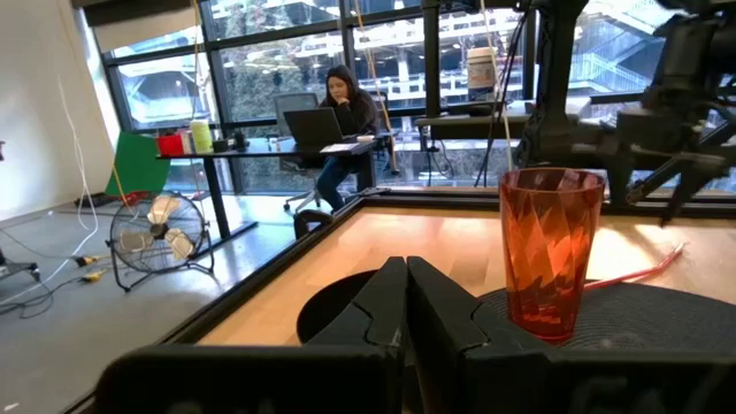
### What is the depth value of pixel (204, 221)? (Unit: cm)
Roughly 265.6 cm.

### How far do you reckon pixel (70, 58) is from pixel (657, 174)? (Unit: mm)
I get 4904 mm.

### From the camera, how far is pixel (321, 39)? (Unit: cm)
Its depth is about 334.6 cm.

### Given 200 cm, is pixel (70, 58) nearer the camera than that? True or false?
false

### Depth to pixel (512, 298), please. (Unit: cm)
About 37.4 cm.

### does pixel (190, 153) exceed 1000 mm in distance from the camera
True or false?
true

